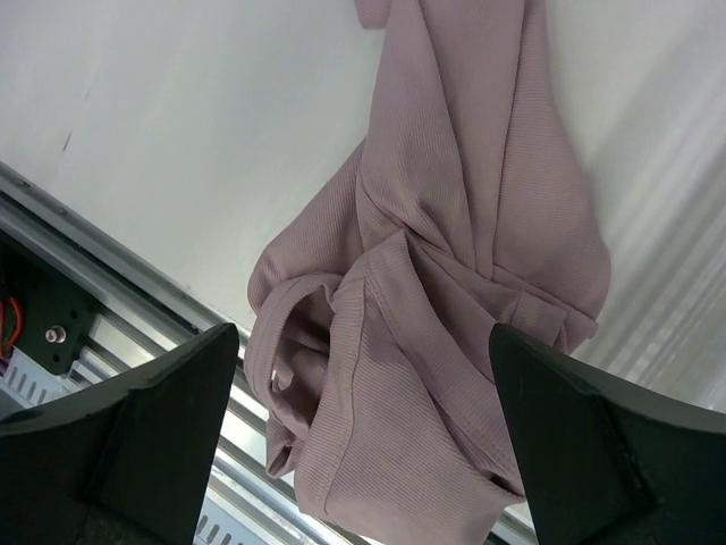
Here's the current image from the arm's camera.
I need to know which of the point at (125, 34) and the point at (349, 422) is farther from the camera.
point at (125, 34)
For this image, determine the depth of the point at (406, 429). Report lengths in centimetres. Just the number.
20.1
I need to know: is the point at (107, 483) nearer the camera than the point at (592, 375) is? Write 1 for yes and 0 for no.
1
